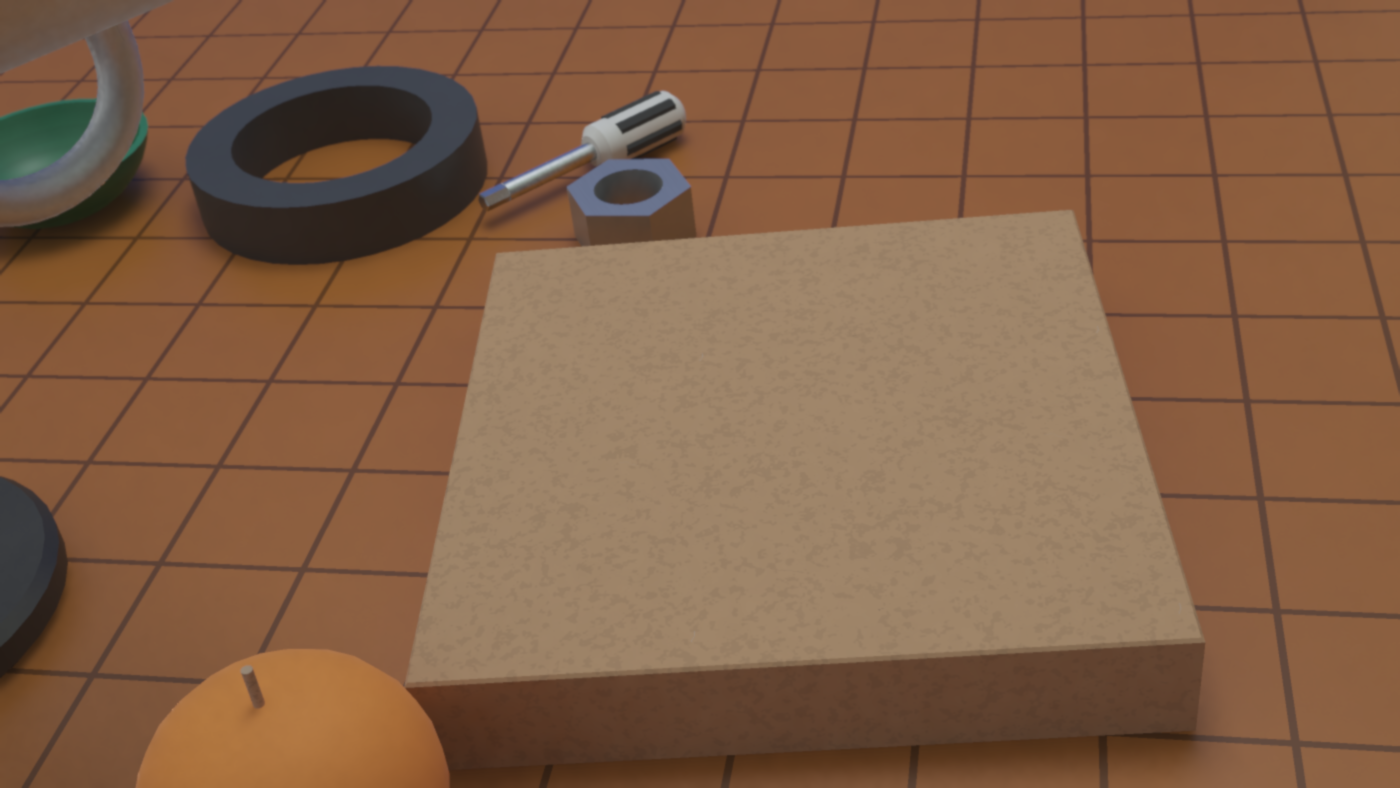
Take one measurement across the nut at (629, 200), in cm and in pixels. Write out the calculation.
Physical span ~ 4.2 cm
Edges: (570, 205), (691, 195)
Span in pixels = sqrt((691 - 570)**2 + (205 - 195)**2) = 121 px
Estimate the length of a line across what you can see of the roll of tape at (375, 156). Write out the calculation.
Physical span ~ 10.6 cm
Edges: (195, 197), (481, 133)
Span in pixels = sqrt((481 - 195)**2 + (197 - 133)**2) = 293 px
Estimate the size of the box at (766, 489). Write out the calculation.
Physical span ~ 18.3 cm
Edges: (442, 506), (1152, 469)
Span in pixels = sqrt((1152 - 442)**2 + (506 - 469)**2) = 711 px
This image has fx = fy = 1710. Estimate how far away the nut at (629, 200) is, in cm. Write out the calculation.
Depth = focal length * physical span / span in pixels = 1710 * 4.2 / 121 = 59.4 cm
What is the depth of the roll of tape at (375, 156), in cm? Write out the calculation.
Depth = focal length * physical span / span in pixels = 1710 * 10.6 / 293 = 61.9 cm
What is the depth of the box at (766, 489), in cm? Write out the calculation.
Depth = focal length * physical span / span in pixels = 1710 * 18.3 / 711 = 44.0 cm
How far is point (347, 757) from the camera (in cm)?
34.7
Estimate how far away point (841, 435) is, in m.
0.46
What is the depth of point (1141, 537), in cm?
41.2
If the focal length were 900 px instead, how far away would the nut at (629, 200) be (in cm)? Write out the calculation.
Depth = focal length * physical span / span in pixels = 900 * 4.2 / 121 = 31.2 cm
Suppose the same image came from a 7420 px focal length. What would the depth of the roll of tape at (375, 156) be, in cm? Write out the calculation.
Depth = focal length * physical span / span in pixels = 7420 * 10.6 / 293 = 268.4 cm
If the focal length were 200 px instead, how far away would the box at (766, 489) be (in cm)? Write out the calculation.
Depth = focal length * physical span / span in pixels = 200 * 18.3 / 711 = 5.1 cm
